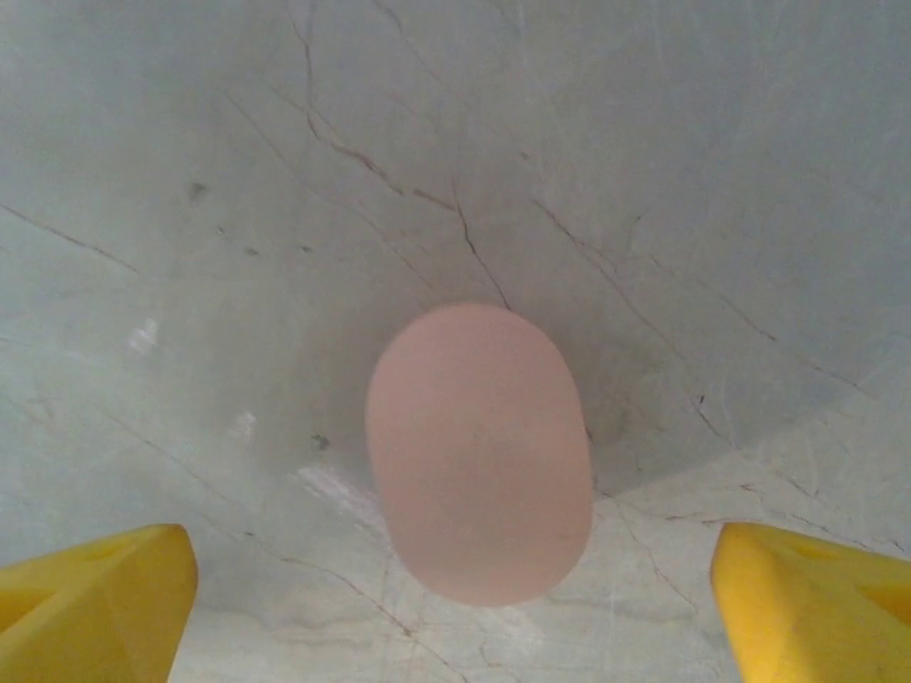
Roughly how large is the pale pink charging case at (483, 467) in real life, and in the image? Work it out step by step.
Actual size: about 6.0 cm
Edges: (445, 308), (516, 602)
Size in pixels = sqrt((516 - 445)^2 + (602 - 308)^2) = 302 px
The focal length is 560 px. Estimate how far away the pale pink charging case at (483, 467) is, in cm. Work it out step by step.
Distance from the camera = focal length * actual size / size in pixels = 560 * 6.0 / 302 = 11.1 cm
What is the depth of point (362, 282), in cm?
12.2
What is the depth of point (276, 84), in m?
0.113
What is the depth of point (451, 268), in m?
0.121
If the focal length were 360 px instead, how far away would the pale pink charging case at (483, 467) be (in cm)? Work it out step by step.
Distance from the camera = focal length * actual size / size in pixels = 360 * 6.0 / 302 = 7.2 cm
